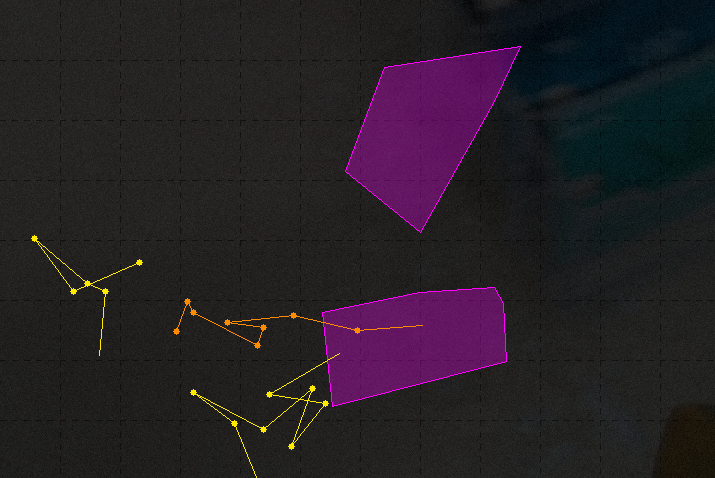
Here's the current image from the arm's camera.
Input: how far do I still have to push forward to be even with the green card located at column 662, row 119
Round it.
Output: Around 16 cm to go.
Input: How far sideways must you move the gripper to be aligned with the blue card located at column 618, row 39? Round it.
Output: I'd say 12 cm right.
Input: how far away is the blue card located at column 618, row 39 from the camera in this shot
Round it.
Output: Close to 26 cm.
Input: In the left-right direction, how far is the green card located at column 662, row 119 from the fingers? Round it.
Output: Should be 13 cm right.
